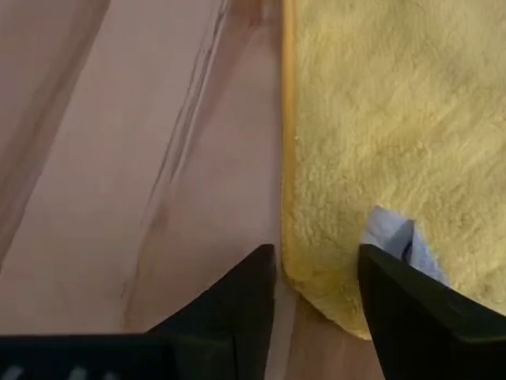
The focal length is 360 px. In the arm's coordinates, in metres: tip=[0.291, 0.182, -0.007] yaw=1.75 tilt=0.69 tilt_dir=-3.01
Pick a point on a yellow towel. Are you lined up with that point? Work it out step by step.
Yellow towel: at (459, 98)
Going straight down, the gripper lands at: (316, 259)
Offset right in the picture ≈ 0.053 m
Offset up in the picture ≈ 0.058 m
Picture right, in the arm's axes = (cos(yaw), sin(yaw)) = (cos(1.75), sin(1.75)) = (-0.178, 0.984)
Picture up, in the arm's axes = (-sin(yaw), cos(yaw)) = (-0.984, -0.178)
Move = offset right · picture right + offset up · picture up = 0.053 · (-0.178, 0.984) + 0.058 · (-0.984, -0.178) = (-0.067, 0.042) m
Target = tip + move = (0.291, 0.182) + (-0.067, 0.042) = (0.224, 0.224) m
Length of the move = √((-0.067)² + 0.042²) = 0.079 m
Lined up (within 0.02 m)? 0.079 ≥ 0.02, so no
